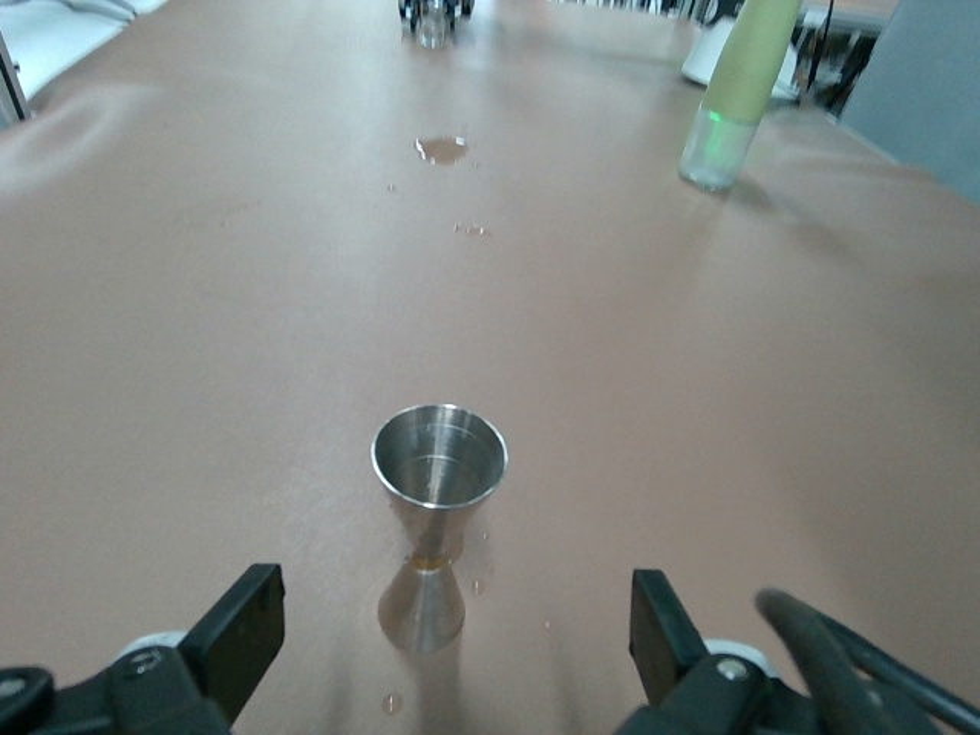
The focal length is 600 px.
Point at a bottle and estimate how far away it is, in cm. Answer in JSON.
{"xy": [746, 69], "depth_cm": 64.8}
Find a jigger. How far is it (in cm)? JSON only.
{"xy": [437, 455], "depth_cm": 23.1}
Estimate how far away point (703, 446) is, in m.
0.400
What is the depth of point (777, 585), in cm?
32.7
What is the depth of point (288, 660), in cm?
26.2
